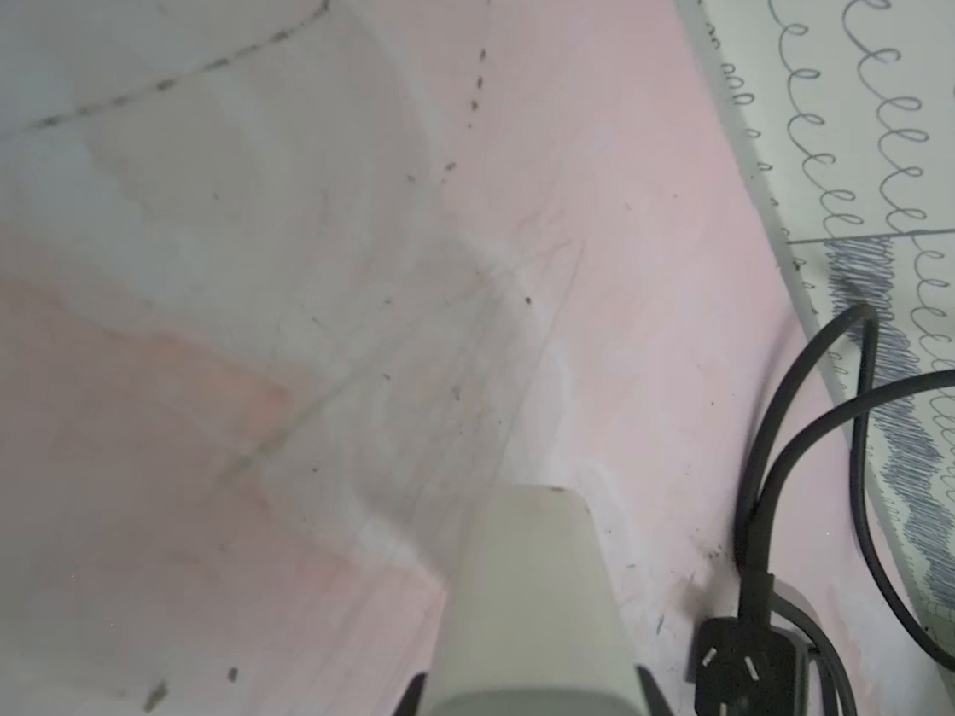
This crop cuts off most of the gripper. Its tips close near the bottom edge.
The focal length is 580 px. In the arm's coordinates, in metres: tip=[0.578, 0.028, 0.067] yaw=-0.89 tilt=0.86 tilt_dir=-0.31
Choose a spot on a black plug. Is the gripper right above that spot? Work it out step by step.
Black plug: at (747, 658)
Where the gripper would land: (404, 627)
Error right in the image ~ 0.117 m
Error up in the image ~ -0.040 m
Image right, in the arm's axes = (cos(yaw), sin(yaw)) = (cos(-0.89), sin(-0.89)) = (0.629, -0.777)
Image up, in the arm's axes = (-sin(yaw), cos(yaw)) = (0.777, 0.629)
Move = error right * image right + error up * image up = 0.117 * (0.629, -0.777) + (-0.040) * (0.777, 0.629) = (0.043, -0.116) m
Target = tip + move = (0.578, 0.028) + (0.043, -0.116) = (0.621, -0.088) m
Length of the move = sqrt(0.043**2 + (-0.116)**2) = 0.124 m
Lined up (within 0.02 m)? 0.124 >= 0.02, so no
